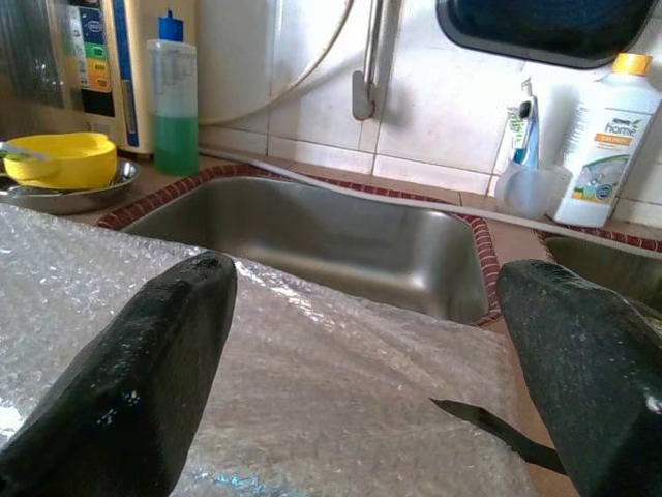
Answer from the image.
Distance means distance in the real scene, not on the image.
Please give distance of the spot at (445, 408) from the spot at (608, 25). Looks like 55.8cm.
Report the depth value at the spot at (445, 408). Looks like 24.2cm.
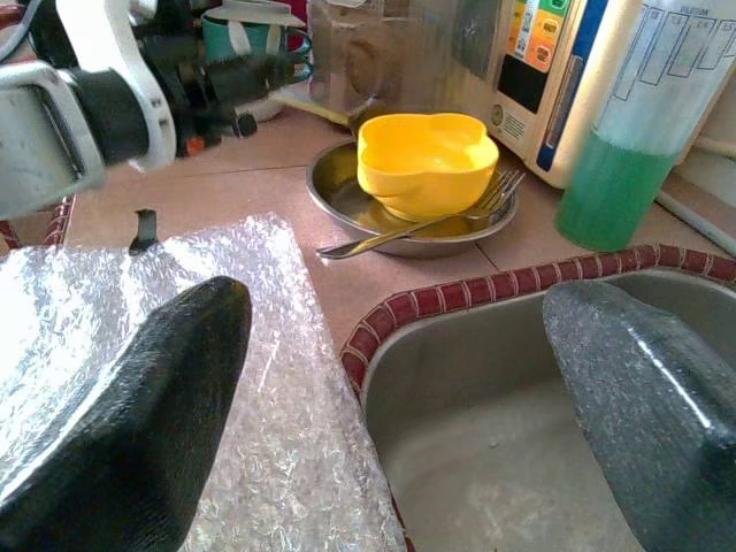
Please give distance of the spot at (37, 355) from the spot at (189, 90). Looks like 16.1cm.
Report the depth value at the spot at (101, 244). Looks like 32.8cm.
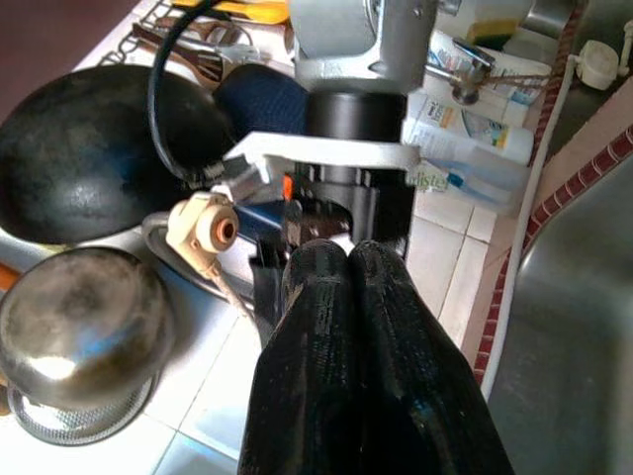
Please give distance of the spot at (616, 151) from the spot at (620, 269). Looks like 15.0cm.
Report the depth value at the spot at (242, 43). Looks like 70.7cm.
